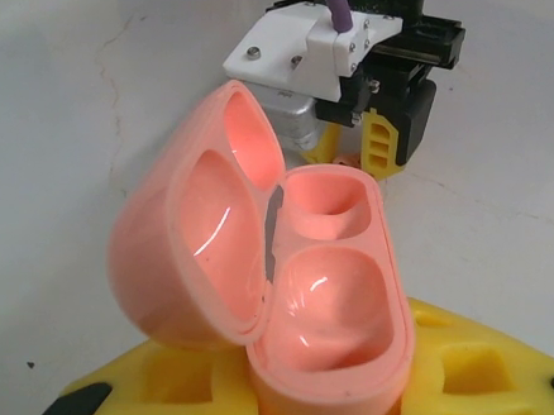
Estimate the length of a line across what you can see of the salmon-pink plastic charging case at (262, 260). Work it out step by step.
Actual size ≈ 4.3 cm
Edges: (157, 161), (401, 390)
Size in pixels = √((401 − 157)² + (390 − 161)²) = 335 px
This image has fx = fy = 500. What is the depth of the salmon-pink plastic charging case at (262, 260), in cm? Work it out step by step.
Depth = focal length × actual size ÷ size in pixels = 500 × 4.3 ÷ 335 = 6.4 cm
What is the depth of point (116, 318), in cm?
23.3
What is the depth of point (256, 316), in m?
0.07
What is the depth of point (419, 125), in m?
0.26
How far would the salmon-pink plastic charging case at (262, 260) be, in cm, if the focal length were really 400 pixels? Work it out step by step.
Depth = focal length × actual size ÷ size in pixels = 400 × 4.3 ÷ 335 = 5.1 cm
